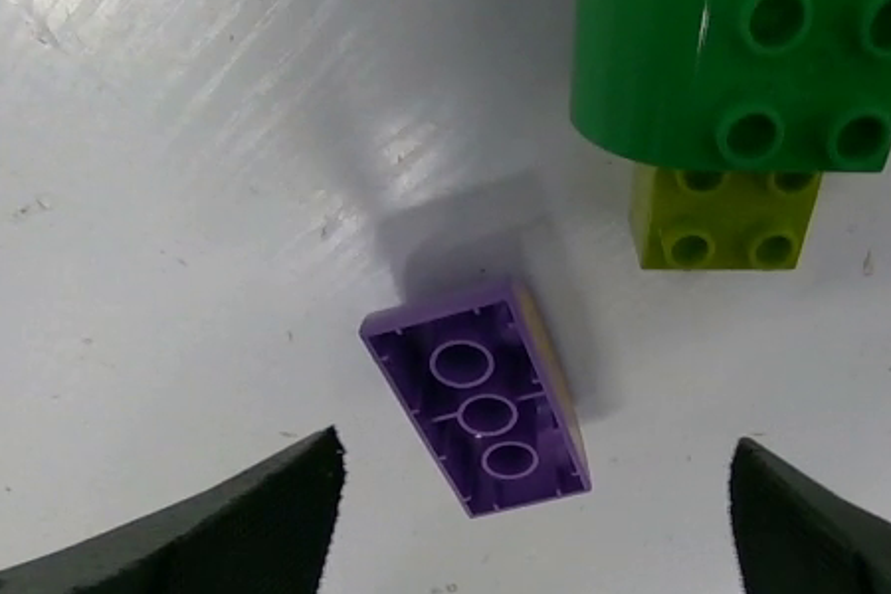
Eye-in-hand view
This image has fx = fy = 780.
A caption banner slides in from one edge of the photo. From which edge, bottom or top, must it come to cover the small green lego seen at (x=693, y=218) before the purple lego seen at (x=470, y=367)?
top
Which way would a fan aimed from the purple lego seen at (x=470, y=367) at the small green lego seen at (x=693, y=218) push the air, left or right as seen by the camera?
right
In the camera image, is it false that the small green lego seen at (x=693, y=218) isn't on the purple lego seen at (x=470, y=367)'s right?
yes
